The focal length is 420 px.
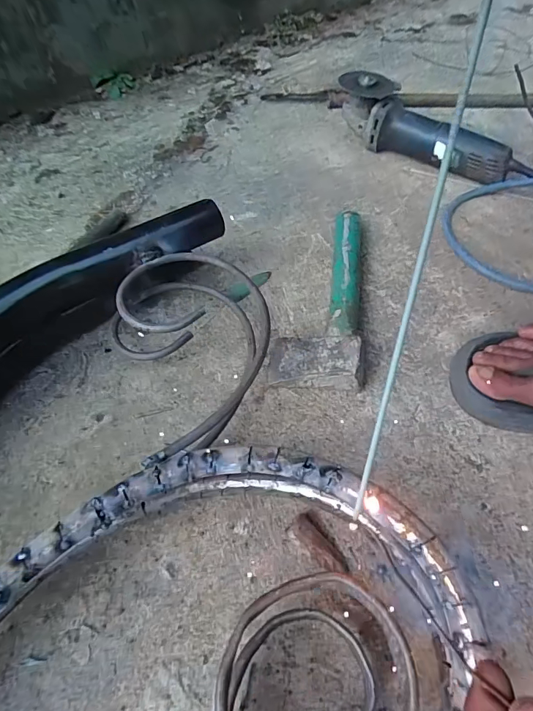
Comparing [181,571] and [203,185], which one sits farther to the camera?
[203,185]

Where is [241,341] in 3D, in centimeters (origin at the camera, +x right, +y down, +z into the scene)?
(-2.7, -1.6, 46.0)

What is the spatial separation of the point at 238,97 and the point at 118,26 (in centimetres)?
25.4

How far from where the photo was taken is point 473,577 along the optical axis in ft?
1.05

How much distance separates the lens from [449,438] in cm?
39.0

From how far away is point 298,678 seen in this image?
0.939ft

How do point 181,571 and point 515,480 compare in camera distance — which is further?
point 515,480

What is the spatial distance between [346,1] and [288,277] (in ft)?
3.69

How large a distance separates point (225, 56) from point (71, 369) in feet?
2.76

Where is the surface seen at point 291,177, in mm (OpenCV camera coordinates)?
(39, -278, 651)

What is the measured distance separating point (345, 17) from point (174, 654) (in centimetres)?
137.9

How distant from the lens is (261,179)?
25.46 inches

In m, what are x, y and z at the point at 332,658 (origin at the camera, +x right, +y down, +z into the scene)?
(0.046, 0.212, 0.292)

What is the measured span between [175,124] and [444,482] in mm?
724

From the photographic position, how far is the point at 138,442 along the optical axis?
0.39 m

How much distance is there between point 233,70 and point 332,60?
23.2 centimetres

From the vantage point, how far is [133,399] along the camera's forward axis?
416 millimetres

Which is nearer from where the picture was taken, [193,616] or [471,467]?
[193,616]

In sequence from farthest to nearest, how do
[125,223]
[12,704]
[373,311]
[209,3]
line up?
[209,3] > [125,223] > [373,311] > [12,704]

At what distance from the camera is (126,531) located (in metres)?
0.34

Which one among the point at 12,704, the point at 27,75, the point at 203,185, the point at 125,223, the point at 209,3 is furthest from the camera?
the point at 209,3

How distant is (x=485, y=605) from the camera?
0.31 m

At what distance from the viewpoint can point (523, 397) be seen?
0.38 meters
